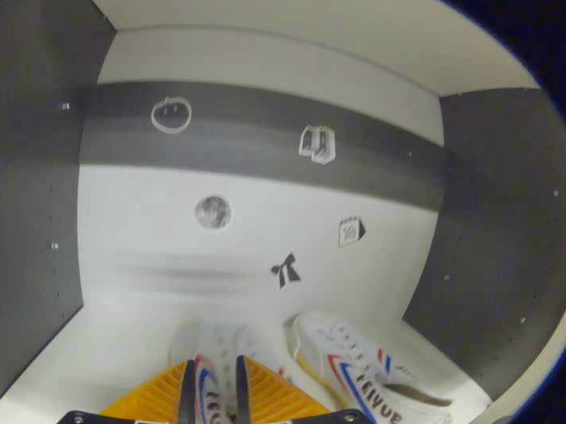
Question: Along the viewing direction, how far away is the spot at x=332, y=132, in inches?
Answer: Approx. 12 in

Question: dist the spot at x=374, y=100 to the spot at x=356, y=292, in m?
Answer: Approx. 0.32 m

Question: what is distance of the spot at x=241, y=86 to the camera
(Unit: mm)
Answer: Approx. 268 mm

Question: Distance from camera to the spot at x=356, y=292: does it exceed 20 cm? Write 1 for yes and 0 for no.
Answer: 1

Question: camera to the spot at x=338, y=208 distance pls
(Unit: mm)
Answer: Approx. 328 mm

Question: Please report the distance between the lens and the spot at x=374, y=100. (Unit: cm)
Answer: Approx. 31 cm

